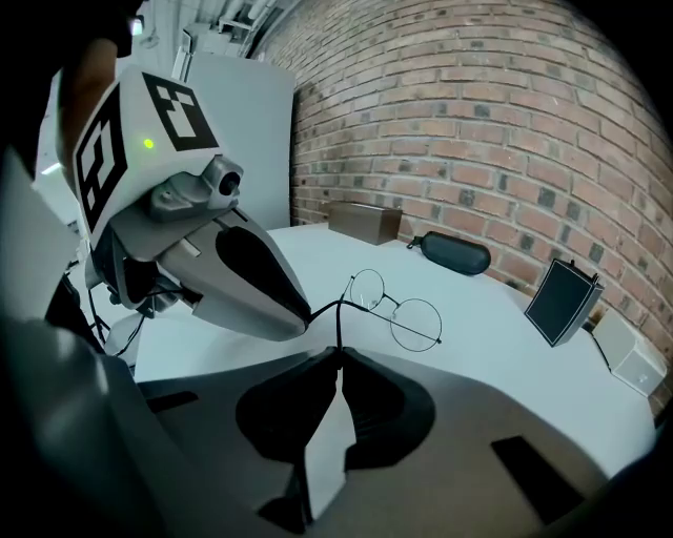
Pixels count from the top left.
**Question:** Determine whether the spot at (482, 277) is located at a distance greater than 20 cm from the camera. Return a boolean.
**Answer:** True

